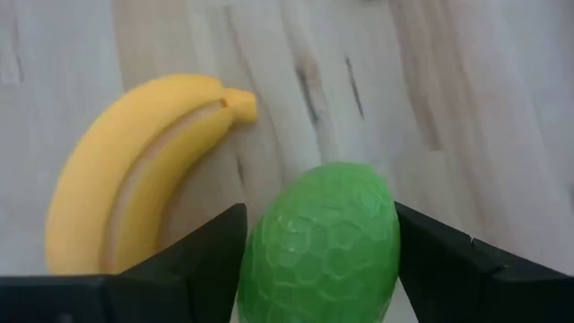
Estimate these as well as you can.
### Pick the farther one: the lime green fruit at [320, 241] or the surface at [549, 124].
surface at [549, 124]

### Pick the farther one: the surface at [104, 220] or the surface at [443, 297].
surface at [104, 220]

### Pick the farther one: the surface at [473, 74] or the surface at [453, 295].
surface at [473, 74]

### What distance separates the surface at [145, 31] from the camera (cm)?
13.3

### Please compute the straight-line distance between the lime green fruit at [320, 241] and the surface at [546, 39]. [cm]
14.2

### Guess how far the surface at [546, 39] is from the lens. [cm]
13.0

